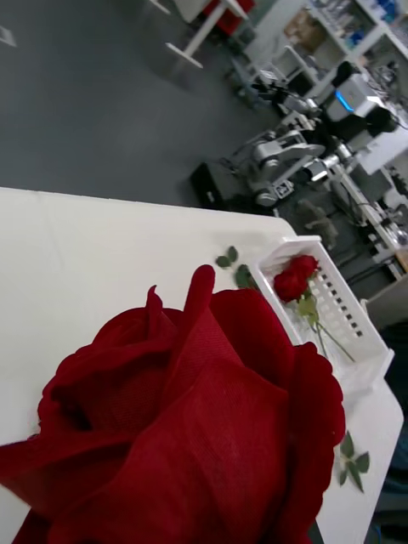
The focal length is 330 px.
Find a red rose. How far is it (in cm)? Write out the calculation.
Pixel: (288, 286)
Opposite edges: (281, 272), (299, 298)
Apparent size = √((299 - 281)² + (298 - 272)²) = 32 px
Actual size ≈ 7.5 cm
Distance from the camera = focal length × actual size / apparent size = 330 × 7.5 / 32 = 77.3 cm
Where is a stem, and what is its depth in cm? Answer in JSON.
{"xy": [319, 325], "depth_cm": 88.7}
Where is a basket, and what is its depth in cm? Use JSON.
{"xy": [336, 307], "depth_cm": 90.5}
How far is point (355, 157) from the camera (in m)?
2.761
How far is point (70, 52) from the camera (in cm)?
235.7
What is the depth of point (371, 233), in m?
3.595
